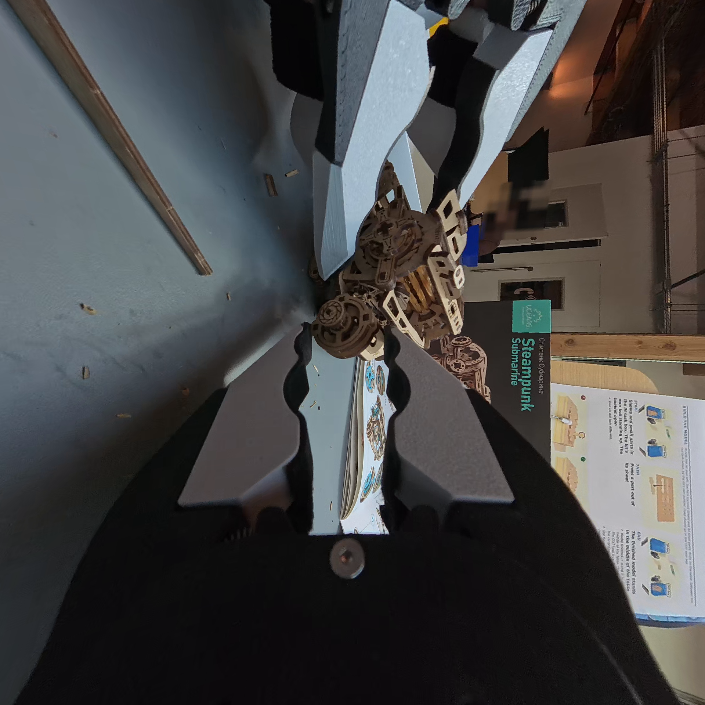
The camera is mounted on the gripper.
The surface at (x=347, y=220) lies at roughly 12.2 centimetres from the camera.
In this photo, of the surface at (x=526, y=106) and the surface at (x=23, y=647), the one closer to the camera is the surface at (x=23, y=647).
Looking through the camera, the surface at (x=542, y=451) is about 32.3 centimetres away.
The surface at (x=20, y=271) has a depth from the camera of 6.4 centimetres.
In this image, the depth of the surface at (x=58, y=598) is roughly 7.2 centimetres.
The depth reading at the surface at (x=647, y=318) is 369.0 centimetres.
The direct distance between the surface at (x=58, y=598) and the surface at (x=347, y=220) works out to 14.3 centimetres.
